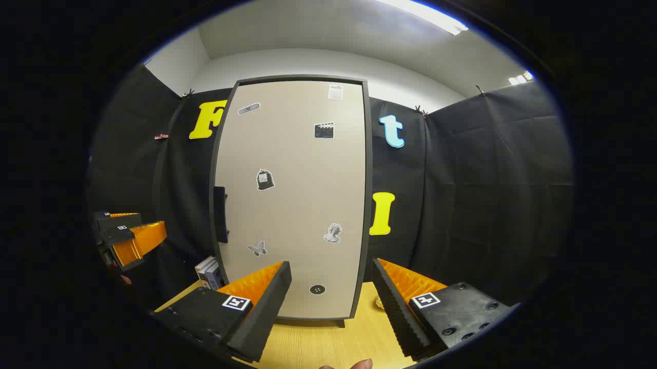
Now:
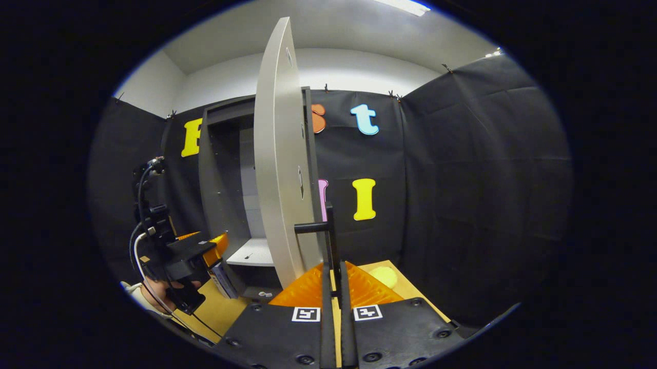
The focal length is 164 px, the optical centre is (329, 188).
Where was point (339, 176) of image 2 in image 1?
hidden
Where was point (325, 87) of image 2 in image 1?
hidden
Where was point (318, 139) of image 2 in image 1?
hidden
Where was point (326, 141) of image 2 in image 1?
hidden
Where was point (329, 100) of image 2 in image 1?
hidden
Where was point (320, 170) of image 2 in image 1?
hidden
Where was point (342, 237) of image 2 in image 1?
hidden
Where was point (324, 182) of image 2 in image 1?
hidden
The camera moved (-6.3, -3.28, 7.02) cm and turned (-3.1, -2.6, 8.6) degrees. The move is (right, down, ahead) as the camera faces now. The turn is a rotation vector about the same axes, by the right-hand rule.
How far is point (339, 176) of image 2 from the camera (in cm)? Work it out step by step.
Match in image 1: hidden, so can't triangulate
Estimated depth: about 98.0 cm
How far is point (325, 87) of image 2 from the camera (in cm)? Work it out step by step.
Match in image 1: hidden, so can't triangulate
Estimated depth: about 96.3 cm
